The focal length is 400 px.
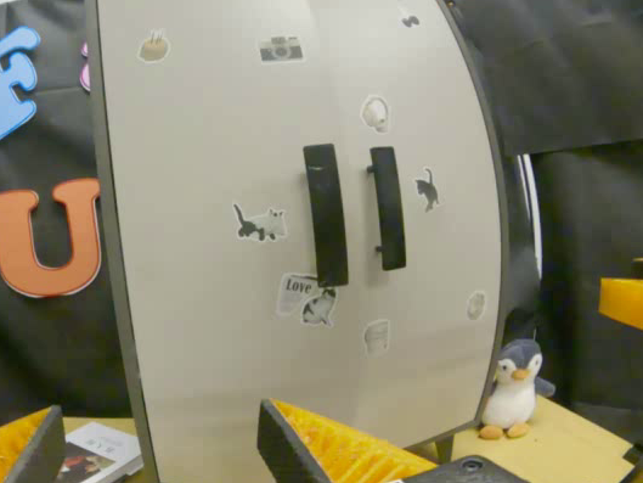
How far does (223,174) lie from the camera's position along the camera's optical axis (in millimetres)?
380

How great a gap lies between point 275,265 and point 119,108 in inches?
9.96

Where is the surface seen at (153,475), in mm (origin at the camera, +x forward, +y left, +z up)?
(392, 182, -354)

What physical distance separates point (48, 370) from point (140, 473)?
455 mm

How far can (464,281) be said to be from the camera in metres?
0.474

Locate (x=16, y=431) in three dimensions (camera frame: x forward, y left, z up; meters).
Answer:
(0.088, 0.096, -0.079)

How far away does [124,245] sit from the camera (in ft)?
1.184

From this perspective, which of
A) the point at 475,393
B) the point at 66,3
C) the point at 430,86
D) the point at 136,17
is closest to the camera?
the point at 136,17

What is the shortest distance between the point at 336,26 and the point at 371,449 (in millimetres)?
461

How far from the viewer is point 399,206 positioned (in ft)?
1.395

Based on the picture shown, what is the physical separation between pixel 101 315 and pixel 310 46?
2.659 ft

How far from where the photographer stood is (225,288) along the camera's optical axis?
390mm

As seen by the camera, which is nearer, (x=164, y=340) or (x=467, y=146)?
(x=164, y=340)

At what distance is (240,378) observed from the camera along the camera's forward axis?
40.3cm

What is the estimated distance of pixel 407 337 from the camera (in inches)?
17.86

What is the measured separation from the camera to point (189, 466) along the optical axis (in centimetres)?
40.2

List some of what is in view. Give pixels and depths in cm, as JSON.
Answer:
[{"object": "cabinet", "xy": [237, 99], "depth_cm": 37.8}]

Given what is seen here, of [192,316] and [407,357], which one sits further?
[407,357]
